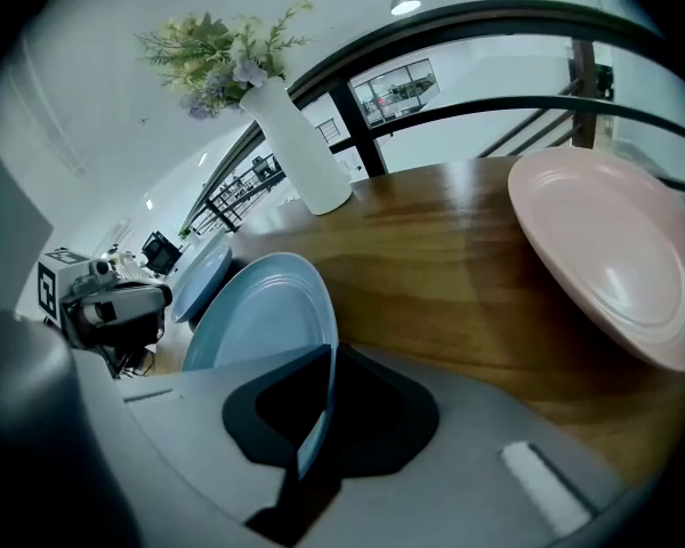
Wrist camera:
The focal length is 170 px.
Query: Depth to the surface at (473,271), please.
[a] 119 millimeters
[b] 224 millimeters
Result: a
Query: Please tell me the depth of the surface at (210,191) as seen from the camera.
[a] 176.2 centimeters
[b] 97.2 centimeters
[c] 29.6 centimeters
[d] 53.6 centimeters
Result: b
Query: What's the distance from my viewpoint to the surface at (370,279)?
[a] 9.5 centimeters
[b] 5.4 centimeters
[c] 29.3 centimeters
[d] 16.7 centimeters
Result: d
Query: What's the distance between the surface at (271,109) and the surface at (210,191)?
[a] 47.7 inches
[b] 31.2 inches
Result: a
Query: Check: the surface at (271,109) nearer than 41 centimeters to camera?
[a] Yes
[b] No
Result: a
